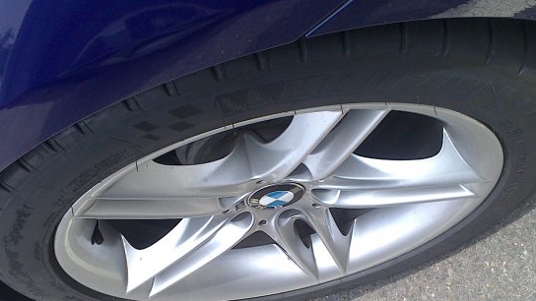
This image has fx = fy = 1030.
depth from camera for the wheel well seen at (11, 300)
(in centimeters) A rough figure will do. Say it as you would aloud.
One hundred nineteen centimetres
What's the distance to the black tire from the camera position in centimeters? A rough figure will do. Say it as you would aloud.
Eighty-nine centimetres
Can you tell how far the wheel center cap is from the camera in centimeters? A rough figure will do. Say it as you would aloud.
One hundred ten centimetres
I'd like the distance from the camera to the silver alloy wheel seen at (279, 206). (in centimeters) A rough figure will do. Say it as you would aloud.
One hundred thirteen centimetres
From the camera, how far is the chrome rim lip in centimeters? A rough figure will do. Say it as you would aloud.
One hundred twenty-six centimetres
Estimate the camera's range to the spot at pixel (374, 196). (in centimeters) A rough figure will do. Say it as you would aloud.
One hundred fourteen centimetres
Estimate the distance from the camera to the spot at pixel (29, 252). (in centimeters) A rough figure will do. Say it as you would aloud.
One hundred four centimetres
